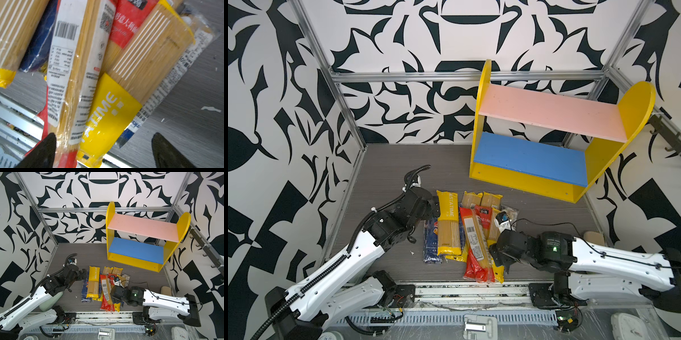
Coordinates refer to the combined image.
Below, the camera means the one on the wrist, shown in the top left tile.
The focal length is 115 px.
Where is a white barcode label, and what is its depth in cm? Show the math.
Location: (69, 58)
Edge pixels: (49, 56), (73, 62)
Apparent size = sqrt((73 - 49)^2 + (62 - 56)^2) = 25 px
True size ≈ 3.3 cm
Depth = focal length * true size / apparent size = 115 * 3.3 / 25 = 15.2 cm
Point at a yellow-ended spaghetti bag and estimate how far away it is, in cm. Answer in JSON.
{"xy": [143, 58], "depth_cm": 17.5}
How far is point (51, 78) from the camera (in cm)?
15.3
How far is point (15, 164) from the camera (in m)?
0.24
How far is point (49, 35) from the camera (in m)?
0.17
